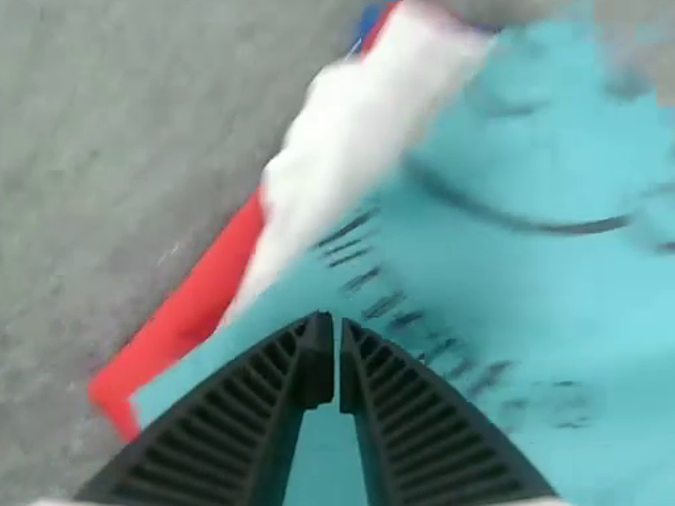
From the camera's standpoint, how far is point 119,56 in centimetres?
23.0

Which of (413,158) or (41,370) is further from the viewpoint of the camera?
(41,370)

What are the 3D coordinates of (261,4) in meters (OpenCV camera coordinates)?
(-0.030, -0.098, 0.234)

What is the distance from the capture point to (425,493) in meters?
0.084

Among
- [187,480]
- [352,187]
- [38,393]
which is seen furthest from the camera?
[38,393]

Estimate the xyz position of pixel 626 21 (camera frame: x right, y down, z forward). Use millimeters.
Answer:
(120, -96, 238)

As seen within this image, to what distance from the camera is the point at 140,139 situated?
22.5cm

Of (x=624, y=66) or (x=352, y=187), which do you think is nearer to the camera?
(x=352, y=187)

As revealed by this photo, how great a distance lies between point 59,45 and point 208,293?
116 mm

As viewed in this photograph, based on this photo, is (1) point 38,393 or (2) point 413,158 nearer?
(2) point 413,158

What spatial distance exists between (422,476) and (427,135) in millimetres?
123

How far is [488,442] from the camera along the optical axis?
92mm

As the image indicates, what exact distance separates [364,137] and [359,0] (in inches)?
3.41

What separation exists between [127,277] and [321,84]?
97mm

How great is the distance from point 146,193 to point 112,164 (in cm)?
1.7

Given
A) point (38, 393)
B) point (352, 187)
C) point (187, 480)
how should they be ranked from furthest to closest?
point (38, 393), point (352, 187), point (187, 480)

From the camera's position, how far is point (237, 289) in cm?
19.3

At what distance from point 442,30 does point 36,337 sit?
17.0cm

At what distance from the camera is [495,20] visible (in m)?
0.236

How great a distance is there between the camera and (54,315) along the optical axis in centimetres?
21.4

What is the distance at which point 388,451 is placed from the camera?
9.3 centimetres

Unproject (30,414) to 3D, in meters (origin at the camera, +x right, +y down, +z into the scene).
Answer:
(-0.103, 0.054, 0.209)

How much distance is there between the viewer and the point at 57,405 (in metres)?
0.210
